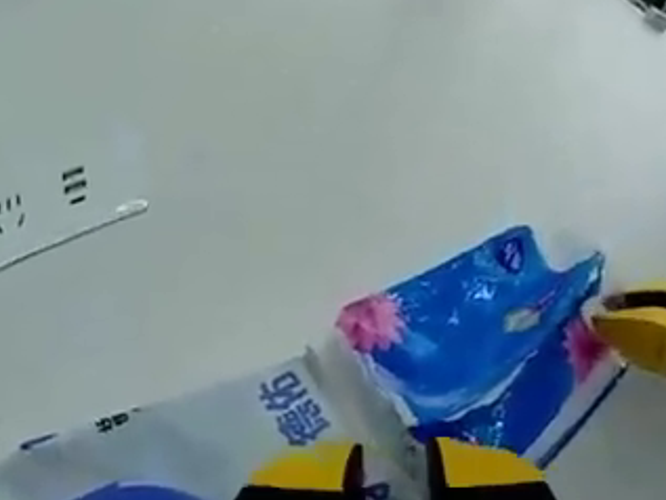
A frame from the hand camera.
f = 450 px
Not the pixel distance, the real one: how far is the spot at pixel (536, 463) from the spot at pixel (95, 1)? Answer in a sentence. The spot at pixel (536, 463) and the spot at pixel (95, 1) sit about 463 mm from each other.
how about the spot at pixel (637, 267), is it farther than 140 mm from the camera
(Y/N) Y.
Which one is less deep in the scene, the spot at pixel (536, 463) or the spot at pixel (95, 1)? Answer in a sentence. For the spot at pixel (536, 463) versus the spot at pixel (95, 1), closer to the camera is the spot at pixel (536, 463).
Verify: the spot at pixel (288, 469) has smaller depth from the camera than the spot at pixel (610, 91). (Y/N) Y.
